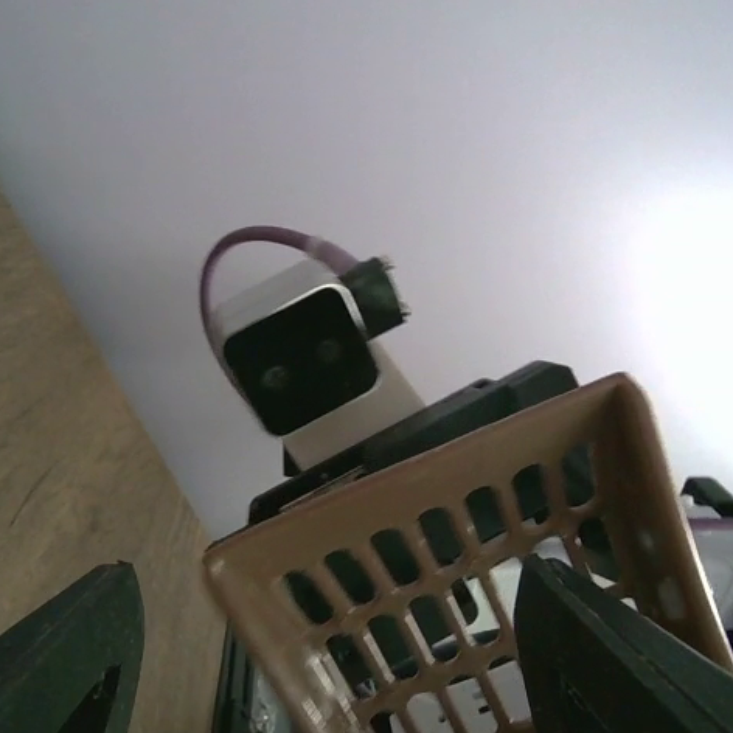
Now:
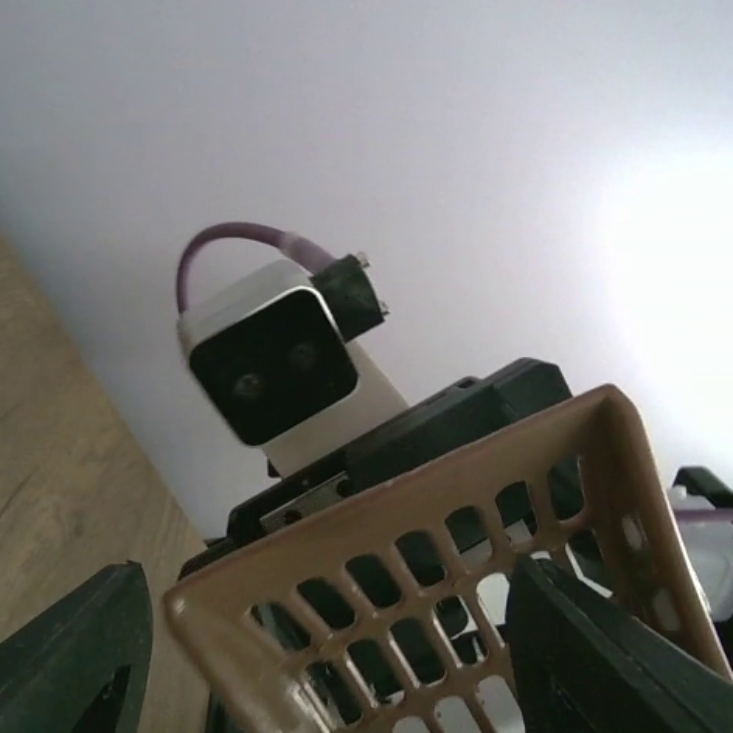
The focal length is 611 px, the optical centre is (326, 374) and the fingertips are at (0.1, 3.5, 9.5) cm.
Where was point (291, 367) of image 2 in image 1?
[316, 361]
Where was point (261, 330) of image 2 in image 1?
[289, 324]
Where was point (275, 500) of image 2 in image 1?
[295, 492]
